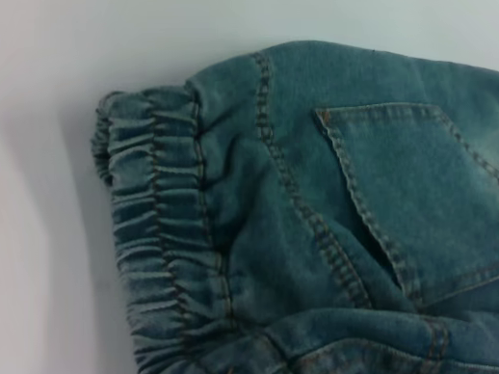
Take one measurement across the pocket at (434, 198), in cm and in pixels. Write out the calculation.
Actual span ≈ 11.4 cm
Opposite edges: (395, 104), (471, 287)
Span in the image = √((471 - 395)² + (287 - 104)²) = 198 px
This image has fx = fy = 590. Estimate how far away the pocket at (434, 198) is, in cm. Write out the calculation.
Distance from the camera = focal length × actual span / span in the image = 590 × 11.4 / 198 = 34.0 cm
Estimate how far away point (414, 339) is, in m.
0.234
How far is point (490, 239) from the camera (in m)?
0.332
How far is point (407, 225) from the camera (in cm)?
31.2
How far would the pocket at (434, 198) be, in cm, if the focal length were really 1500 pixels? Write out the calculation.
Distance from the camera = focal length × actual span / span in the image = 1500 × 11.4 / 198 = 86.4 cm
